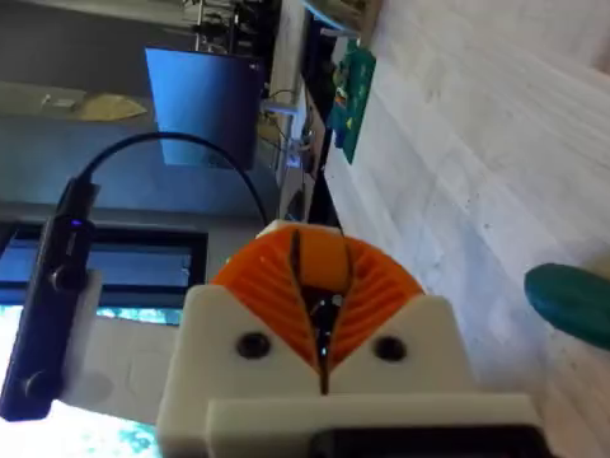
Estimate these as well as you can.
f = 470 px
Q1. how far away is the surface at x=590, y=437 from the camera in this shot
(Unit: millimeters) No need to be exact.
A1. around 240 millimeters

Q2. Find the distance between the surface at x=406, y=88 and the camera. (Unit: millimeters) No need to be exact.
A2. around 519 millimeters

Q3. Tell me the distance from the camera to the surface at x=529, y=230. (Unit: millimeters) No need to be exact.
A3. around 298 millimeters

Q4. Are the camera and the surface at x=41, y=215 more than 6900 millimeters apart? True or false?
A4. false

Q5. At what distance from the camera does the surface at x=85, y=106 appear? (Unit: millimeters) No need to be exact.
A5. around 2864 millimeters

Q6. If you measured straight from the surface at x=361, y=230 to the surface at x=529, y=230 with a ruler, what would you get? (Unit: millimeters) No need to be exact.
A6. around 351 millimeters

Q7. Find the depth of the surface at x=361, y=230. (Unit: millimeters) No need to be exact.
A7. around 642 millimeters

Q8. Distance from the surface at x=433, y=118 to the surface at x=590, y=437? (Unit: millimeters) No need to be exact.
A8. around 298 millimeters

